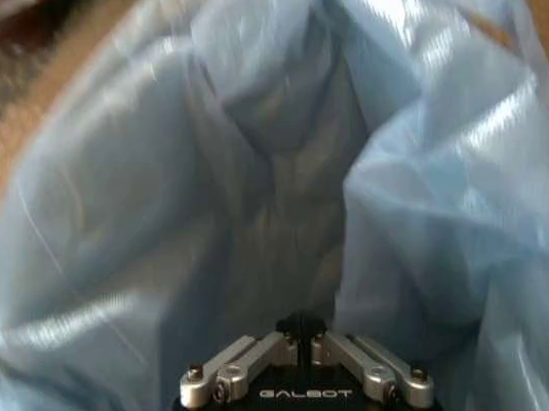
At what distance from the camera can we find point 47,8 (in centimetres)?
70.2

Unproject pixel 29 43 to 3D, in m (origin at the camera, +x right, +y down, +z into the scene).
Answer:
(-0.504, -0.249, 0.694)

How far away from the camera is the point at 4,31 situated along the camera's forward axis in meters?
0.672

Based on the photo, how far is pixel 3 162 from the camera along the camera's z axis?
0.611m

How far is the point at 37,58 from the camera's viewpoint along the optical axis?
0.691 m

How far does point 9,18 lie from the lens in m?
0.659

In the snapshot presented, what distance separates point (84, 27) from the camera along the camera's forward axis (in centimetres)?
67.5

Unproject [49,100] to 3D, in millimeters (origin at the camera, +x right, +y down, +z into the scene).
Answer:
(-422, -147, 632)

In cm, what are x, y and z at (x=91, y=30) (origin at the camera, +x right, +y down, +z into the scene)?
(-35.9, -25.9, 66.5)

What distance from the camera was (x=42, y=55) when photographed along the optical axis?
0.689 meters

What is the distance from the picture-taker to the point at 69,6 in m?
0.721

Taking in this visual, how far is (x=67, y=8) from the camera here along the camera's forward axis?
71.9cm
